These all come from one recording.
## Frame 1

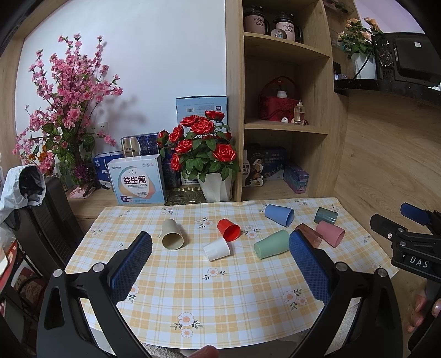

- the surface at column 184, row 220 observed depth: 657 mm.
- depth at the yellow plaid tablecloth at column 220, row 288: 387 mm.
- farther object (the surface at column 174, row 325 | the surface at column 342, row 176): The surface at column 342, row 176.
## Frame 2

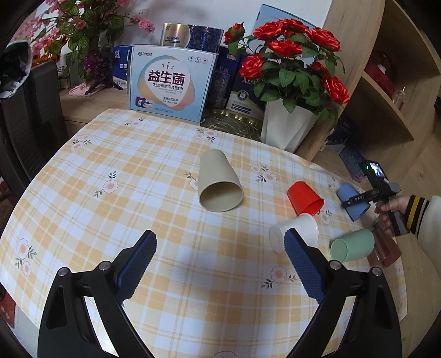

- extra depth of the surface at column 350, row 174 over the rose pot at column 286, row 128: 202 mm.
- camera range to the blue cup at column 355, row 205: 361 mm.
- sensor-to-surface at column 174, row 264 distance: 211 mm.
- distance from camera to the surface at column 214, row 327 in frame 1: 282 mm.
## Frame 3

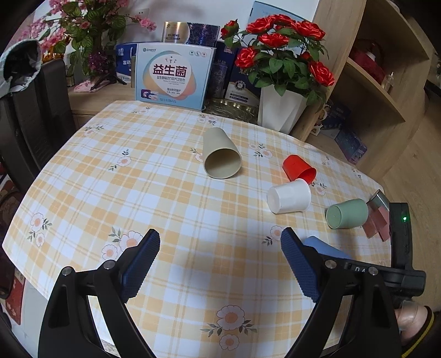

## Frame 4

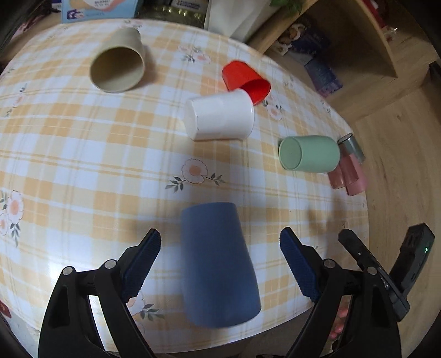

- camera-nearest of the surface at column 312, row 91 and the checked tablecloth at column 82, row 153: The checked tablecloth at column 82, row 153.
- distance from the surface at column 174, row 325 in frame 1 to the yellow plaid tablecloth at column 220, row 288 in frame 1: 160 mm.
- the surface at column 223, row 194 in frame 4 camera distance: 203 mm.
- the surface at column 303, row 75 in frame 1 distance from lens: 725 mm.
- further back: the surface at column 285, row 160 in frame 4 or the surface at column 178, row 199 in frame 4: The surface at column 285, row 160 in frame 4.
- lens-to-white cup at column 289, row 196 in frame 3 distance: 279 mm.
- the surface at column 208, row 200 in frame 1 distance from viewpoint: 785 mm.
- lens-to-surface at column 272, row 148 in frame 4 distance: 263 mm.
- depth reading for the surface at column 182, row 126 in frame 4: 202 mm.
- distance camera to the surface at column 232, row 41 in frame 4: 306 mm.
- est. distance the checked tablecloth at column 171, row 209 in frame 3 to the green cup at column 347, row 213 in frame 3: 354 mm.
